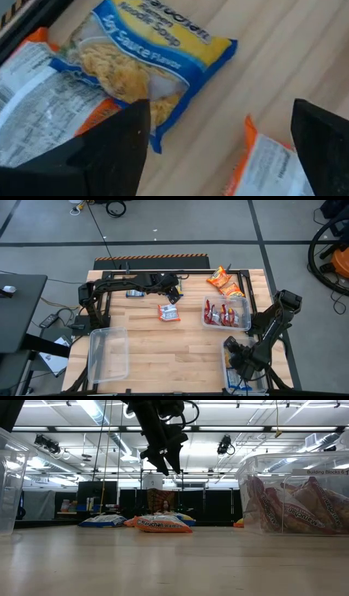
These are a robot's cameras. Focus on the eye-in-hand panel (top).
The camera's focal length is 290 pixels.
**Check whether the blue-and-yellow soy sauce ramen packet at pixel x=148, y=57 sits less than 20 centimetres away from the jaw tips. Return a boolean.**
true

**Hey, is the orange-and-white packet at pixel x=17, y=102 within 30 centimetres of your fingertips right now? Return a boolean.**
true

